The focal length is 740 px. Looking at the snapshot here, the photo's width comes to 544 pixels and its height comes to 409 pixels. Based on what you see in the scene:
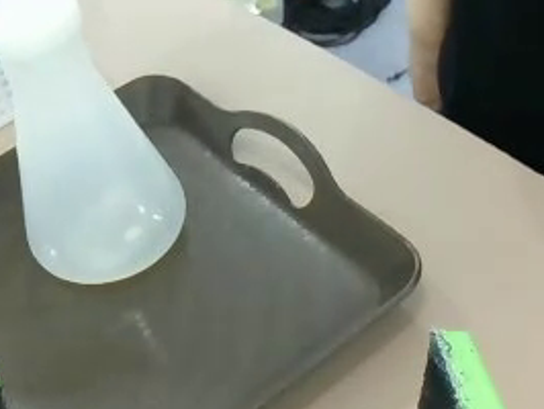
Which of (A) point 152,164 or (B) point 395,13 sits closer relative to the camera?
(A) point 152,164

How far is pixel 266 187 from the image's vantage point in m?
0.496

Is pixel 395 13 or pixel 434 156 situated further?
pixel 395 13

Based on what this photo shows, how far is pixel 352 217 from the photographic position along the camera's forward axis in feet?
1.460

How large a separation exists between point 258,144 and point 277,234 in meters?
0.084

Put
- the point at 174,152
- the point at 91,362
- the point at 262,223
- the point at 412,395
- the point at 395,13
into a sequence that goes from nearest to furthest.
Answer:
the point at 412,395, the point at 91,362, the point at 262,223, the point at 174,152, the point at 395,13

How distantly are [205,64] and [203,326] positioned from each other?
263 millimetres

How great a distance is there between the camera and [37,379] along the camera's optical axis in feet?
1.343

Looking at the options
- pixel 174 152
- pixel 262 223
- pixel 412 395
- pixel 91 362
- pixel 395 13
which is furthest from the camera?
pixel 395 13

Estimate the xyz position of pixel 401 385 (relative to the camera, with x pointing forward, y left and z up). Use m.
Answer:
(0.385, -0.070, -0.096)

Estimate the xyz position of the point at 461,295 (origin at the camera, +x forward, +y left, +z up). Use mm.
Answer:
(421, -110, -52)

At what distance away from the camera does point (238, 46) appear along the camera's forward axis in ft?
2.052

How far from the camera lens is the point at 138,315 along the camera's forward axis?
43.5 cm

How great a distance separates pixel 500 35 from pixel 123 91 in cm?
28.8

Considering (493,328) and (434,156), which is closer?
(493,328)

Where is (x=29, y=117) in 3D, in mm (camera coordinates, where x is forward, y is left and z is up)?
(376, 127, 46)

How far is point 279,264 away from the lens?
0.451m

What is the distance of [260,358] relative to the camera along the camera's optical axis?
0.405m

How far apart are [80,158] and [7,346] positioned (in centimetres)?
13.1

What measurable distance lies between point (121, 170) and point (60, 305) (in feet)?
0.331

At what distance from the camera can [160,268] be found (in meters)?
0.458

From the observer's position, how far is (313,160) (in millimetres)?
464

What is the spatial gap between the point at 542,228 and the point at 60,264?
0.976 ft
